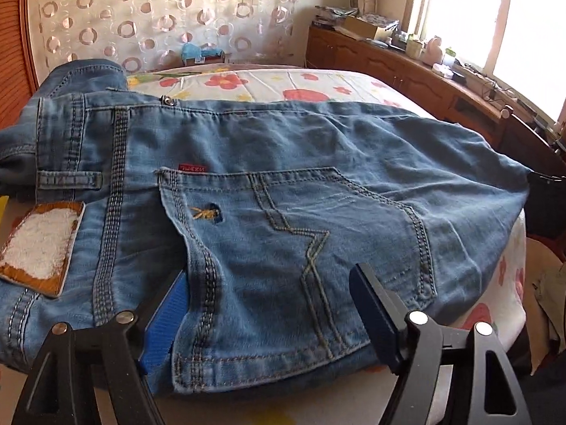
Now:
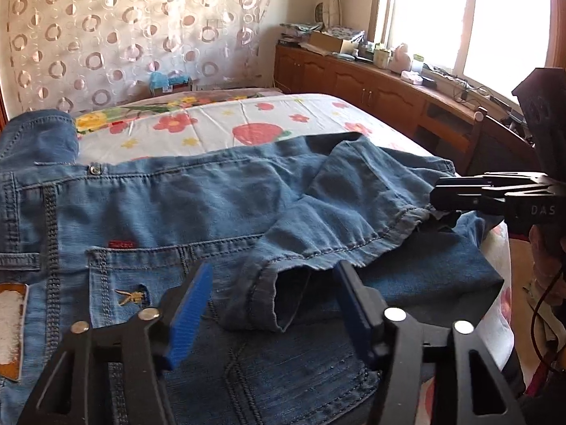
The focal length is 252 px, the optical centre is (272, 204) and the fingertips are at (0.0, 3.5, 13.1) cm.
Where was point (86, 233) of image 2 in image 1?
[155, 157]
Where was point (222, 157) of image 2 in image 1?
[284, 106]
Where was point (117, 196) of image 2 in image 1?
[188, 126]
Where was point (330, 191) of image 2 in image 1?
[384, 143]
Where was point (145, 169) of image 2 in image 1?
[213, 109]
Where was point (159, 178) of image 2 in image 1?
[228, 117]
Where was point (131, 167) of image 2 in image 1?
[201, 105]
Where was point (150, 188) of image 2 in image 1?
[219, 125]
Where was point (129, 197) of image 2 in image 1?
[200, 129]
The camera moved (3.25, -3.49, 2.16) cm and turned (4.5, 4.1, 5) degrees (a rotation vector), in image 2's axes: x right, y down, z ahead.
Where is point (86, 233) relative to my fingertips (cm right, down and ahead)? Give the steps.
Same point in image 1: (155, 157)
Lens distortion: too large to triangulate
Depth ≈ 14.2 cm
Right of the camera ≈ -13.1 cm
Down from the camera ≈ 2.0 cm
From the fingertips = (right, down, depth) − fingertips = (-13.1, 2.0, 14.2) − (0.0, 3.5, 13.1) = (-13.1, -1.5, 1.1) cm
Between the fingers? no
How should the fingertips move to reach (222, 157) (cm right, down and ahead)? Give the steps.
Same point in image 1: (284, 106)
Lens distortion: small
With the camera's turn undone = (284, 106) rotated by (-4.5, -4.1, -5) degrees = (258, 128)
Parallax in x = 258 − 222 = 36 px
Pixels from centre = 258 − 272 = -14 px
Depth = (focal length × move right − pixels from centre × move ahead) ÷ parallax = (252 × 3.25 − (-14) × 2.16) ÷ 36 = (819 − (-30.24)) ÷ 36 = 849.24 ÷ 36 = 23.6 cm
Right of the camera ≈ -4.8 cm
Down from the camera ≈ -4.6 cm
From the fingertips = (right, down, depth) − fingertips = (-4.8, -4.6, 23.6) − (0.0, 3.5, 13.1) = (-4.8, -8.1, 10.5) cm
Between the fingers? no
